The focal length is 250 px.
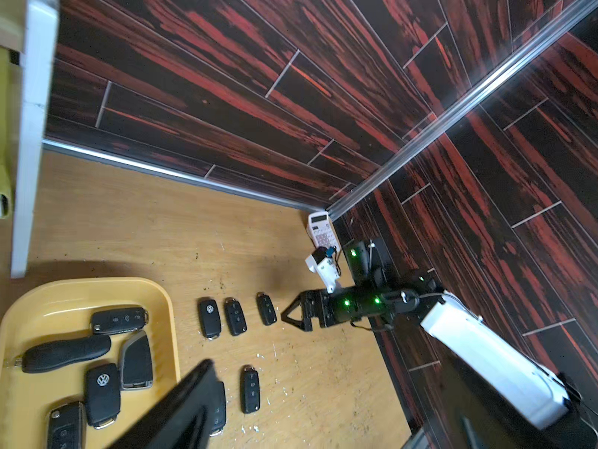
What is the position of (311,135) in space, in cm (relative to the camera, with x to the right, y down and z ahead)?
(3.7, -21.7, 66.0)

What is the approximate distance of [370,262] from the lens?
0.400 m

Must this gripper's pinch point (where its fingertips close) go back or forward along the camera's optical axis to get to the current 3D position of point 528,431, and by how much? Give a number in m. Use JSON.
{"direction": "back", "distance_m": 0.042}

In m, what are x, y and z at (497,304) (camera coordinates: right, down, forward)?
(0.513, 0.193, 0.596)

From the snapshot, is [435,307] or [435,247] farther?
[435,247]

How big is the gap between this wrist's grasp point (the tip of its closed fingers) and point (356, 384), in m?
0.672

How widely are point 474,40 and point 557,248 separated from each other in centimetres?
49.3

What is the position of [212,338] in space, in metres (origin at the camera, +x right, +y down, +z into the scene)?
(-0.159, 0.201, 0.490)

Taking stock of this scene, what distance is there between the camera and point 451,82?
2.084ft

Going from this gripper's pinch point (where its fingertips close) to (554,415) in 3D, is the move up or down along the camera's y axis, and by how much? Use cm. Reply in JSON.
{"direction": "down", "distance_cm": 16.9}

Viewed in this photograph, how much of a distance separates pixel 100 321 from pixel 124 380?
0.086m

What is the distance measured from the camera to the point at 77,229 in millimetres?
456

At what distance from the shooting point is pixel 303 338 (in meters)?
0.624

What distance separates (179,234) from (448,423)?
0.573 metres

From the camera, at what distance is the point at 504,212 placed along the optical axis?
602 millimetres

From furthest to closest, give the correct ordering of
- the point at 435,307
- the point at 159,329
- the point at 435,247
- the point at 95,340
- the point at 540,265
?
the point at 435,247
the point at 540,265
the point at 159,329
the point at 95,340
the point at 435,307

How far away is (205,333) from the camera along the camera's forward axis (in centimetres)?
48.1

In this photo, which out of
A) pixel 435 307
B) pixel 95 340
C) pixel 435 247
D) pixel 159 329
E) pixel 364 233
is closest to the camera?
pixel 435 307

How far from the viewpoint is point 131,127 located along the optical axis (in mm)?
525

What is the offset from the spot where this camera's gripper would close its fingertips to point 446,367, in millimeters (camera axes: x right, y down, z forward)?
(40, -6, -14)

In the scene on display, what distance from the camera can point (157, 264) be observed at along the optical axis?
0.505 meters

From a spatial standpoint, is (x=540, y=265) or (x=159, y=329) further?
(x=540, y=265)

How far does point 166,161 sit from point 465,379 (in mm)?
667

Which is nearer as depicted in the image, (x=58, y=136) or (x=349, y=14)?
(x=349, y=14)

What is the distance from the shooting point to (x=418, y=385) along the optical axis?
27.94 inches

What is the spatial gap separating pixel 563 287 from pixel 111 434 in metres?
0.868

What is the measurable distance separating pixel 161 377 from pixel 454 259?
0.719 metres
